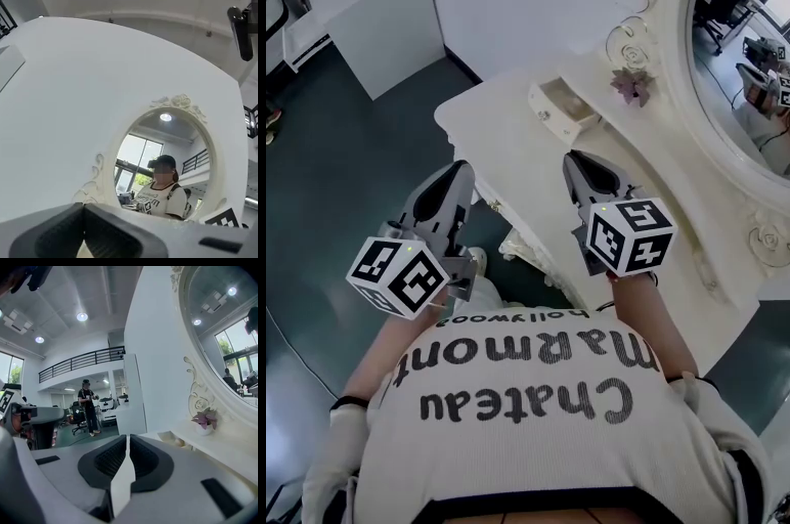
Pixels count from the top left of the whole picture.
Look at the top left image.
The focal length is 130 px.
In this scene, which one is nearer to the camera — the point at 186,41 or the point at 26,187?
the point at 26,187

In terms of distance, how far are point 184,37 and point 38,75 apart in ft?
17.253

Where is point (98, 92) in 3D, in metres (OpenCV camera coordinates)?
(-0.186, -0.239, 0.812)

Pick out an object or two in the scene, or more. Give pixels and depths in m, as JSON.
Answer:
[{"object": "tall white partition wall", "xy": [93, 95], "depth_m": 0.796}]

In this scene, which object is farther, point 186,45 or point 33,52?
point 186,45

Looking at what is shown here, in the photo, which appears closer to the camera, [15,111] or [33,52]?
[15,111]

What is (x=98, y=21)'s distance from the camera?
144.7 centimetres

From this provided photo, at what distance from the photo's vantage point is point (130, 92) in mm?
807

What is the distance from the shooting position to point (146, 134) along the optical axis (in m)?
0.704

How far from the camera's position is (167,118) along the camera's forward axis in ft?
2.414

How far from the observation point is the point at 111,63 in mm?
960

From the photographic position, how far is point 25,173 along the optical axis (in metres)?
0.538

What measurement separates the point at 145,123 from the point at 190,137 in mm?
244

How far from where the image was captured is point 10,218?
1.322 feet

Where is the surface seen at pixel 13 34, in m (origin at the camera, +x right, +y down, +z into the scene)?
(-2.429, -2.392, 1.868)

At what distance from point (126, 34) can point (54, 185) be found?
1469 mm

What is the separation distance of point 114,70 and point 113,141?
1.889ft

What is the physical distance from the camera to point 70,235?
0.070 m
